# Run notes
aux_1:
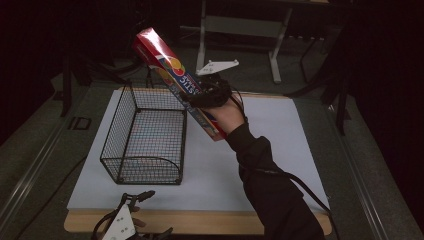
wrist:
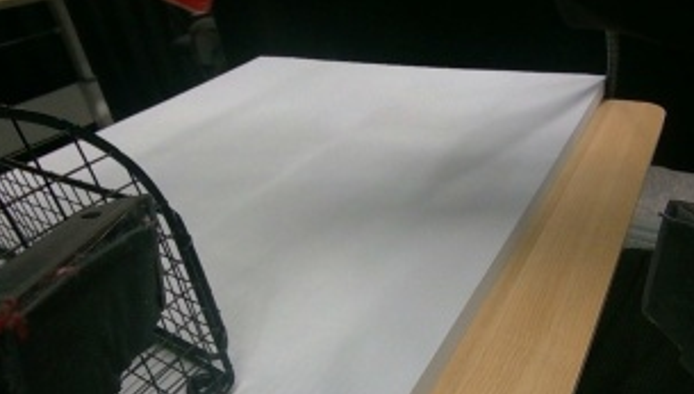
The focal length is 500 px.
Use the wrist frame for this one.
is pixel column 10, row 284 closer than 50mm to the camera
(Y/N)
N
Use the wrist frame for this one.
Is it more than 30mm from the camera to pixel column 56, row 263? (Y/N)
Y
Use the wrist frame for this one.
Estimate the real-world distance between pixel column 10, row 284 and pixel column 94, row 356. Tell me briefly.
Close to 16mm.
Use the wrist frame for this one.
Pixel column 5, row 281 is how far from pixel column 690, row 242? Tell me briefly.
Just about 98mm.
